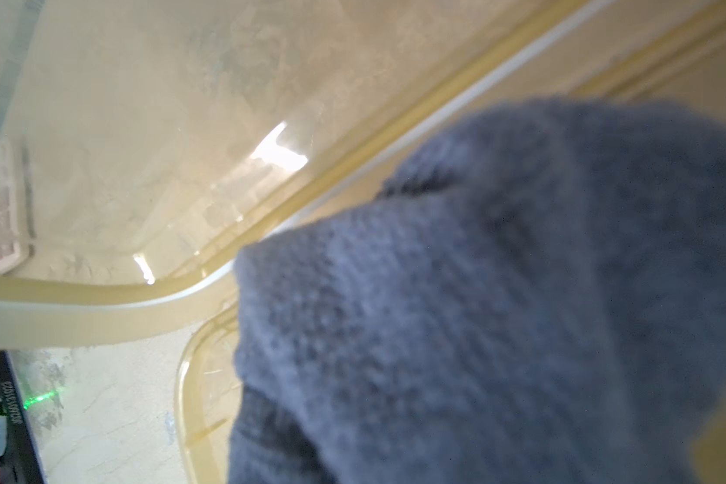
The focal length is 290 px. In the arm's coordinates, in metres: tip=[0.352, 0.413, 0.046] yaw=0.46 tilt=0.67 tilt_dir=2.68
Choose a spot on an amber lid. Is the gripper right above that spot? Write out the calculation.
Amber lid: pixel (204, 129)
Spot straight below the gripper: (371, 372)
Error right in the picture ≈ -0.102 m
Error up in the picture ≈ 0.115 m
Picture right, in the arm's axes = (cos(yaw), sin(yaw)) = (cos(0.46), sin(0.46)) = (0.896, 0.444)
Picture up, in the arm's axes = (-sin(yaw), cos(yaw)) = (-0.444, 0.896)
Move = error right · picture right + error up · picture up = -0.102 · (0.896, 0.444) + 0.115 · (-0.444, 0.896) = (-0.142, 0.058) m
Target = tip + move = (0.352, 0.413) + (-0.142, 0.058) = (0.210, 0.471) m
Distance to move = √((-0.142)² + 0.058²) = 0.153 m
Lined up (within 0.02 m)? 0.153 ≥ 0.02, so no
